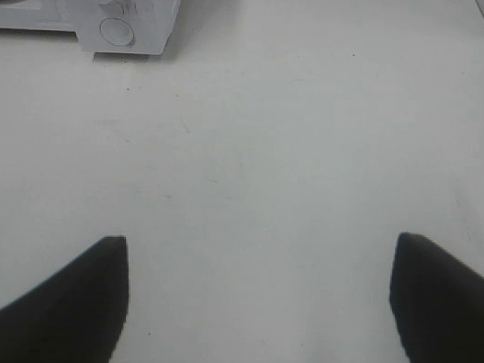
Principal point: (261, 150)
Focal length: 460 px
- x, y, z in cm of the round button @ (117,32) relative to the camera (x right, y down, z forward)?
= -15.5, -12.5, 49.8
